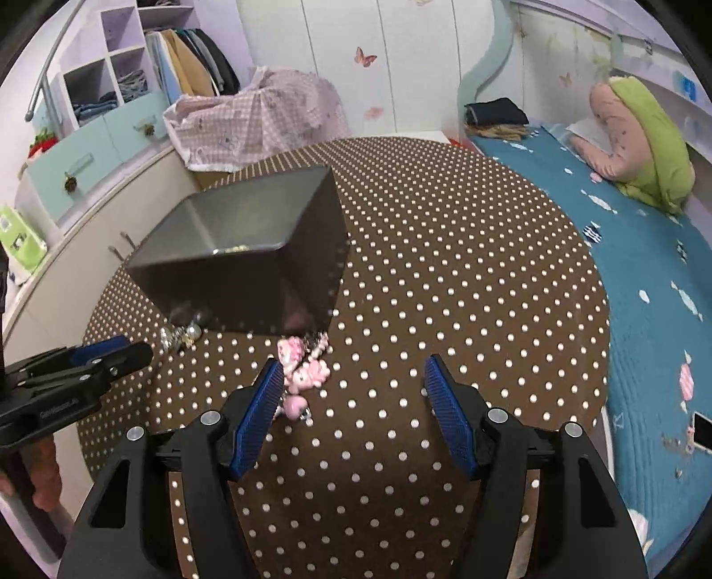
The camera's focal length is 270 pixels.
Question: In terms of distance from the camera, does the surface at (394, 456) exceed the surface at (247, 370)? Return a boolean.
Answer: false

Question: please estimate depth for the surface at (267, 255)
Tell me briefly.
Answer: 11.9 centimeters from the camera.

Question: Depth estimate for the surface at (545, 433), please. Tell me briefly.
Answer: 6.3 centimeters, roughly.

